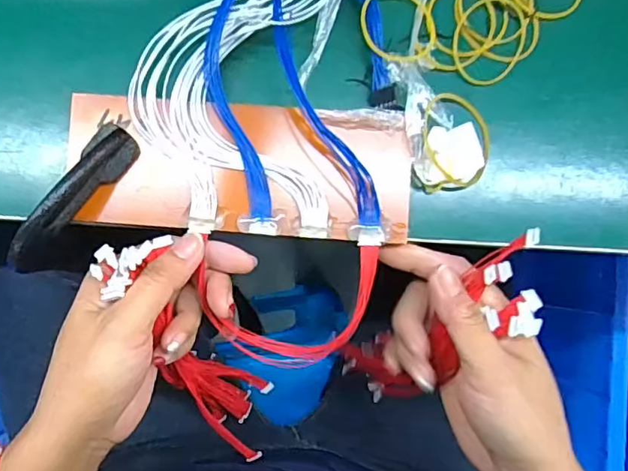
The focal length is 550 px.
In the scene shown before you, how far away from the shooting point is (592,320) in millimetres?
678

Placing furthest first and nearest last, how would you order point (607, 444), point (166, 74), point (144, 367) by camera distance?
1. point (607, 444)
2. point (166, 74)
3. point (144, 367)

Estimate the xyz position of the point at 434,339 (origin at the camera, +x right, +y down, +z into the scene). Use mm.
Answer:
(73, 64, 342)

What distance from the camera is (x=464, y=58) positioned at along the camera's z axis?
332mm

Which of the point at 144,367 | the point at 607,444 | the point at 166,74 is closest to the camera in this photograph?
the point at 144,367

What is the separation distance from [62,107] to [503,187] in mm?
262

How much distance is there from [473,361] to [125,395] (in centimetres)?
18.8

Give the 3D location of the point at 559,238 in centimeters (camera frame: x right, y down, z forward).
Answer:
(14.1, 0.2, 33.5)

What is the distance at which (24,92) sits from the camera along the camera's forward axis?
31.2 cm

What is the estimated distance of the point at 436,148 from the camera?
0.316 meters

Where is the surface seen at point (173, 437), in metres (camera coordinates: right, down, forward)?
(-0.115, 0.166, 0.431)

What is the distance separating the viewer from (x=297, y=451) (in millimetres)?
433

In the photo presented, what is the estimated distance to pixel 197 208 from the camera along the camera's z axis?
0.303 meters

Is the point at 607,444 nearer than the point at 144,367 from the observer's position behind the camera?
No

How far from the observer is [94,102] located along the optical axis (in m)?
0.306

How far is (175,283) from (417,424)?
0.317m

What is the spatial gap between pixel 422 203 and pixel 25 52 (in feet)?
0.821

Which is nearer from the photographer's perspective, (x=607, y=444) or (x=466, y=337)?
(x=466, y=337)

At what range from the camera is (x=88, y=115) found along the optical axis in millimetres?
304

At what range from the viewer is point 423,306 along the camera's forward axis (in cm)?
34.0

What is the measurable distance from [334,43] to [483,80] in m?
0.088
